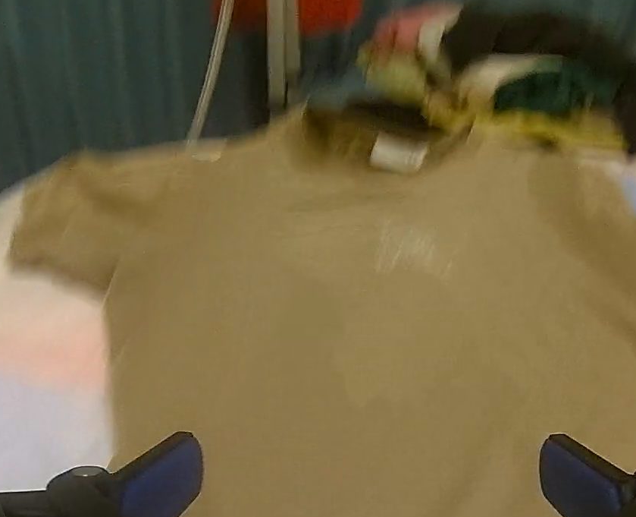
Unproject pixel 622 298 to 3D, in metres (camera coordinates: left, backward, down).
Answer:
(-0.284, -0.470, 0.035)

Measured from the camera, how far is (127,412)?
1.199ft

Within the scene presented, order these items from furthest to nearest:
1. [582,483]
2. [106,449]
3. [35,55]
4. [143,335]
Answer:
[35,55] → [143,335] → [106,449] → [582,483]

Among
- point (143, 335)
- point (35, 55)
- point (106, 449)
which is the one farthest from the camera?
point (35, 55)

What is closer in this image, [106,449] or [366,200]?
[106,449]

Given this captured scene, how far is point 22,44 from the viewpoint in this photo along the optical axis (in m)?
1.524

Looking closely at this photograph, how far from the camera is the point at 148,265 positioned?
0.486 m

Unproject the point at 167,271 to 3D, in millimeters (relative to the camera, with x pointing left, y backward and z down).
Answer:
(132, -480, 10)

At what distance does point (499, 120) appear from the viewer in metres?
1.168

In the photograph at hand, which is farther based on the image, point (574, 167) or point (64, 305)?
point (574, 167)

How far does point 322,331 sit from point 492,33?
40.40 inches

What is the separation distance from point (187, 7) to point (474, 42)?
0.832 metres

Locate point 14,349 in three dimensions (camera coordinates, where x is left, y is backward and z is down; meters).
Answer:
(0.252, -0.409, 0.070)

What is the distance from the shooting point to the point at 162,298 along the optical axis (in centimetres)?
45.4

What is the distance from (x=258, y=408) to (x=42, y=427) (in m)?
0.160

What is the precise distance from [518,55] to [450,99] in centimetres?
19.7

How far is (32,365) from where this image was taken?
396 mm

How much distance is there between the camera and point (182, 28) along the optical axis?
1.537m

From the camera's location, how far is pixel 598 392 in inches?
15.17

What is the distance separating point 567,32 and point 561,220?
856 millimetres

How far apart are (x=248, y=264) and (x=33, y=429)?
230 mm

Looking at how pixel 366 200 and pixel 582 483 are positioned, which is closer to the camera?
pixel 582 483

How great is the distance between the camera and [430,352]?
1.366ft
